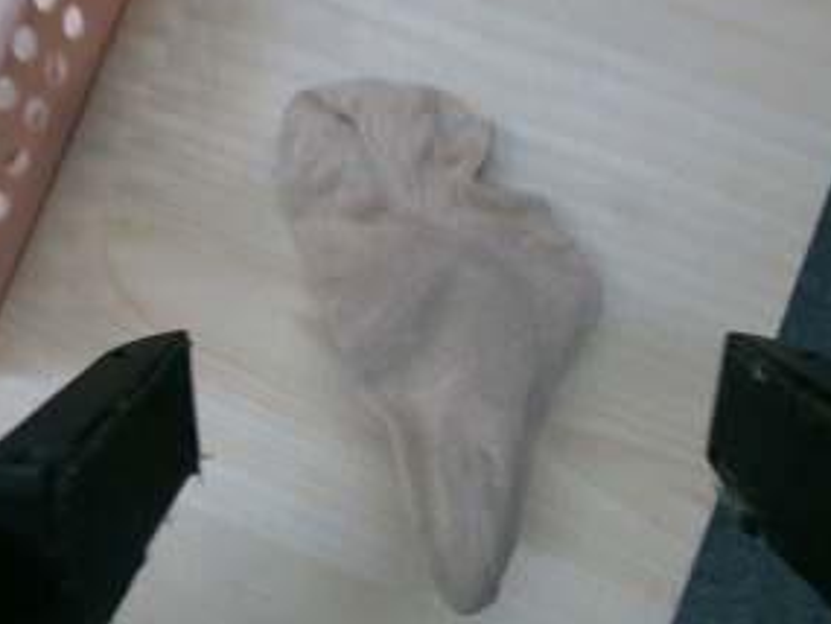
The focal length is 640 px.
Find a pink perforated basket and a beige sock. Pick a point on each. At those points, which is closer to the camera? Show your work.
Pink perforated basket: at (1, 161), depth ≈ 18.0 cm
Beige sock: at (438, 325), depth ≈ 20.4 cm
Comparison: 18.0 < 20.4
Closer: pink perforated basket
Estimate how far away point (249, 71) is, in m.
0.210
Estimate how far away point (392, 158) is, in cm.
20.7
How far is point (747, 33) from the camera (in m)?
0.206
